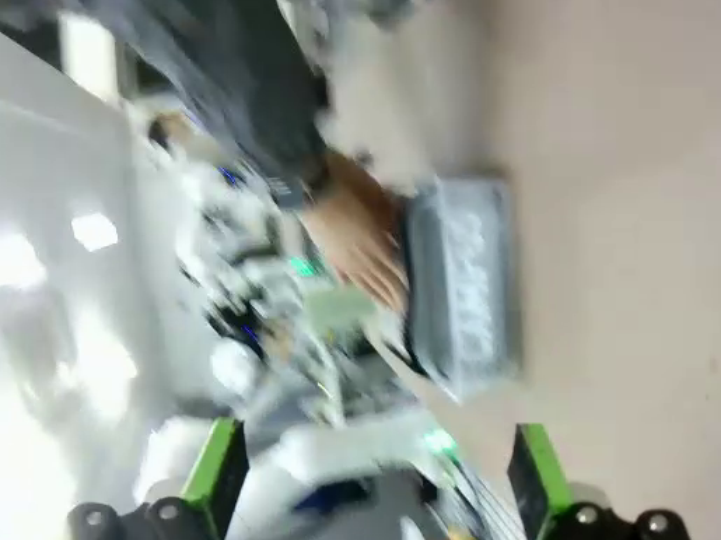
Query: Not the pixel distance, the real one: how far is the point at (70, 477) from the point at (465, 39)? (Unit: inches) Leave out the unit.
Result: 121.8
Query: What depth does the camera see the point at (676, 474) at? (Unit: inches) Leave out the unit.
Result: 10.7
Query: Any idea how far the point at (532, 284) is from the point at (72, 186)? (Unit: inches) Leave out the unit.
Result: 144.9
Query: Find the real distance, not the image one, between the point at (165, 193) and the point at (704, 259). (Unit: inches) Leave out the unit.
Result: 198.5
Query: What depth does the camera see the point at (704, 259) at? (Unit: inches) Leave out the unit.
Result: 9.5
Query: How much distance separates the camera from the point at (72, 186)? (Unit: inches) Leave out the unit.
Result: 128.7
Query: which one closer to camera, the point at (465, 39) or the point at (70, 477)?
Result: point at (465, 39)
